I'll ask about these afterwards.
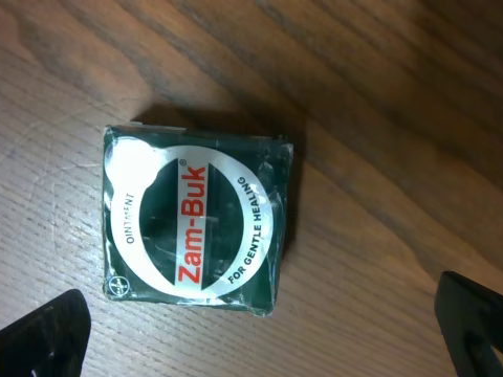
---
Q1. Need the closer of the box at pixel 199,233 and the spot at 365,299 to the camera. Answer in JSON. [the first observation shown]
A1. {"result": "box at pixel 199,233"}

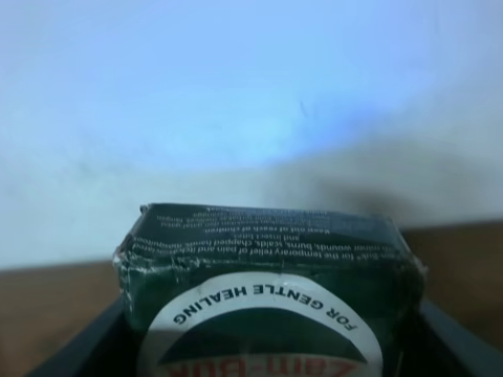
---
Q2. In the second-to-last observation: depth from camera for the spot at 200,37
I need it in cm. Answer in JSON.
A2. {"result_cm": 12.5}

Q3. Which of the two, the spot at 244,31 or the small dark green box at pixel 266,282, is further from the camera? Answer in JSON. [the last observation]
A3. {"result": "spot at 244,31"}

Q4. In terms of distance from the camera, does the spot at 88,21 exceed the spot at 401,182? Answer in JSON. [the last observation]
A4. {"result": false}

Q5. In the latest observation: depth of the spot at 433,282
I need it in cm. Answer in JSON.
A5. {"result_cm": 30.6}

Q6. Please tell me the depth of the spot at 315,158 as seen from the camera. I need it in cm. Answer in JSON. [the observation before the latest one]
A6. {"result_cm": 13.6}

